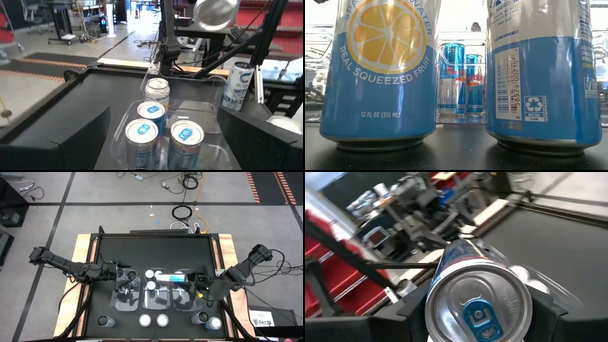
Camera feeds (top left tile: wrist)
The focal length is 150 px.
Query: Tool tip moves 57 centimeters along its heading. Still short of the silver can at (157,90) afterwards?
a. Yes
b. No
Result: b
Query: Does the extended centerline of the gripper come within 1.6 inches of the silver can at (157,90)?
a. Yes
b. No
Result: b
